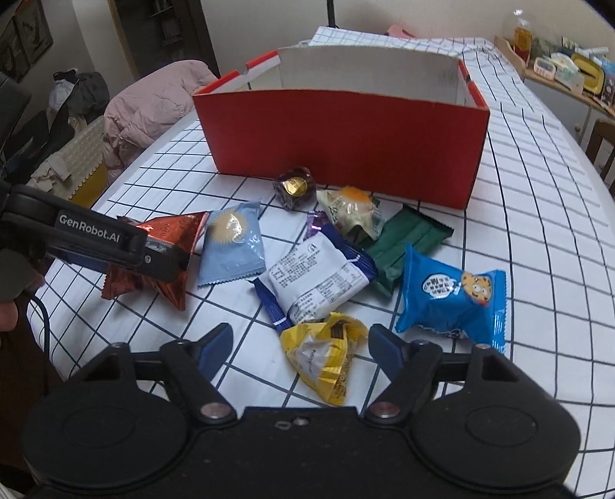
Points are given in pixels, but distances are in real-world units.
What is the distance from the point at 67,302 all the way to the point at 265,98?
0.30m

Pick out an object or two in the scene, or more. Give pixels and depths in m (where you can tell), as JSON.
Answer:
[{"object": "bright blue packet", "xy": [454, 303], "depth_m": 0.154}, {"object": "green packet", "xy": [404, 242]}, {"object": "yellow packet", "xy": [327, 353], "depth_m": 0.146}, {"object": "white packet", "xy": [319, 280], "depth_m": 0.195}, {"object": "copper-brown foil packet", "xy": [162, 246]}, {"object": "cluttered shelf", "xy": [565, 69]}]

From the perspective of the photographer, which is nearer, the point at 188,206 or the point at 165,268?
the point at 165,268

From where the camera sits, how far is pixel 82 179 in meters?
1.34

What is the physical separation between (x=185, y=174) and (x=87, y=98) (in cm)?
180.9

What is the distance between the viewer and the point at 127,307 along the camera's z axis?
0.23 metres

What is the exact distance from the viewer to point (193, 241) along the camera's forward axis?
219 millimetres

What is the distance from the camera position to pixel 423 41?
686mm

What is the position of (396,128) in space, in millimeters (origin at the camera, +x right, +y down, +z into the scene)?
(74, -105, 200)

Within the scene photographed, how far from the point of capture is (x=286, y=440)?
4.9cm

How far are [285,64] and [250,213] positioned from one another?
0.943 ft

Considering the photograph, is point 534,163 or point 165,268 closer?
point 165,268

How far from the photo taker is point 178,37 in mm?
2109

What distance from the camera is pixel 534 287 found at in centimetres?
18.2

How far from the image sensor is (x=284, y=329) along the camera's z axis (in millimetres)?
190

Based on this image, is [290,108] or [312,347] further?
[290,108]

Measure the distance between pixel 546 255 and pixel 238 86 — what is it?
387mm

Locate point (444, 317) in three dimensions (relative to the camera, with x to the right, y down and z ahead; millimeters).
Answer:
(89, 35, 161)
